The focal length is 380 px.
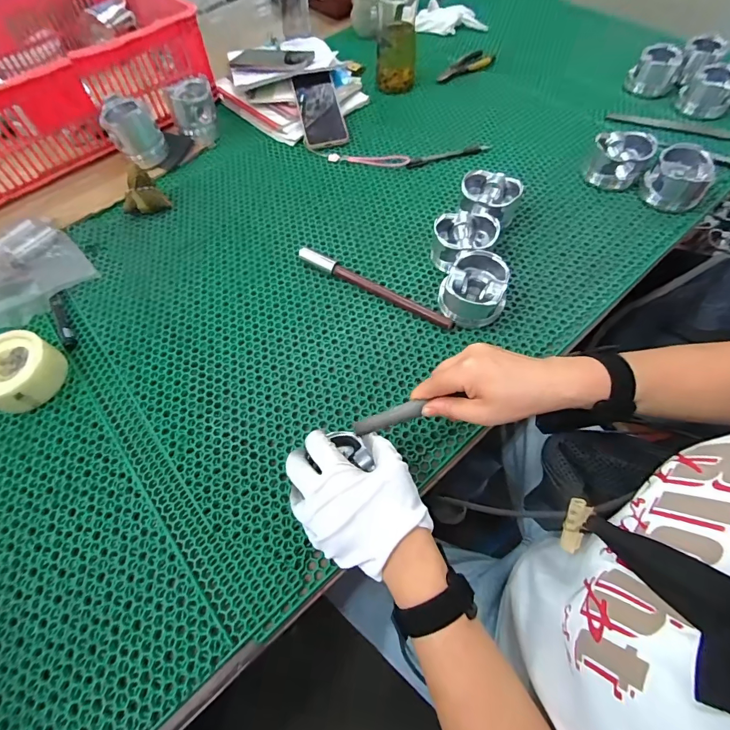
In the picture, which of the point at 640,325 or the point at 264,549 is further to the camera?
the point at 640,325

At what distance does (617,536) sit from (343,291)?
0.41 meters

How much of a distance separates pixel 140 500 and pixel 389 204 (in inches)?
21.58

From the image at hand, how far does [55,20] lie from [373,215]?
2.811 feet

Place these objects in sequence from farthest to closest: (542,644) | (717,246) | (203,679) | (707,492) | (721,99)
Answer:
(717,246), (721,99), (203,679), (542,644), (707,492)

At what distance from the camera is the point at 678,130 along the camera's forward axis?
70.0cm

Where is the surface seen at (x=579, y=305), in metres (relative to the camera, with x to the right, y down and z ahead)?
(0.285, -0.078, 0.521)

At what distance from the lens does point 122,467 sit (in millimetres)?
431

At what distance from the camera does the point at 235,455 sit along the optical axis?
1.406ft

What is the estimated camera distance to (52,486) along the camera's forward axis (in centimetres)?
42.2

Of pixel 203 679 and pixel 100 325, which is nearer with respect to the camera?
pixel 203 679

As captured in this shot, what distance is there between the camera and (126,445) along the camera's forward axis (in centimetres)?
44.3

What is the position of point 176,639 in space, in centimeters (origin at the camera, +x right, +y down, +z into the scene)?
(-17.6, 25.5, 34.5)

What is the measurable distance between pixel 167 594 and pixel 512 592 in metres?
0.34

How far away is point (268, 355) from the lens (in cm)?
50.1

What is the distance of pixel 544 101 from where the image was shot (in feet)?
2.55

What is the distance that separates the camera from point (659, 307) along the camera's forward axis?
2.507 ft

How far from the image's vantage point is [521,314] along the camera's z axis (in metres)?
0.52

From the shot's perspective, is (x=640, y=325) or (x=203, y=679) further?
(x=640, y=325)

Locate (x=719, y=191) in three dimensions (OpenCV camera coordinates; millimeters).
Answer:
(555, -272, 626)

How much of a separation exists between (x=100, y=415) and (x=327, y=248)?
0.38 metres

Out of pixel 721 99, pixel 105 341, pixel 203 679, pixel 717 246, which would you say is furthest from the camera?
pixel 717 246

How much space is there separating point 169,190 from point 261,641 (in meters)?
0.69
